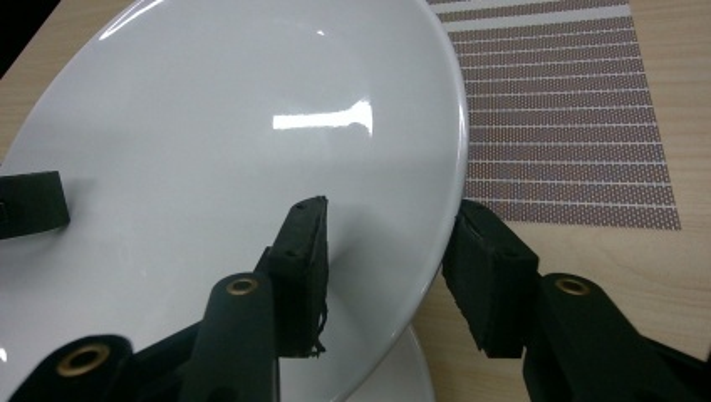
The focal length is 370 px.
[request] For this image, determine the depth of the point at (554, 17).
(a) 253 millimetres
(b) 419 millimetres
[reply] a
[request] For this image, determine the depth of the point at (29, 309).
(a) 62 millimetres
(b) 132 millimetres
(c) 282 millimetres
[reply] b
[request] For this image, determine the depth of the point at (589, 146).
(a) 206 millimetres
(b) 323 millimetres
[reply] a
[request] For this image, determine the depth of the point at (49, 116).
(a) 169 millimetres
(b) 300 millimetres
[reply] a
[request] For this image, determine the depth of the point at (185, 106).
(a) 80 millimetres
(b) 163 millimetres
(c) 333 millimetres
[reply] b
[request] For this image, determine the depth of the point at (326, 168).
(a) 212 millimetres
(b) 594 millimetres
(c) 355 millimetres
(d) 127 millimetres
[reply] d
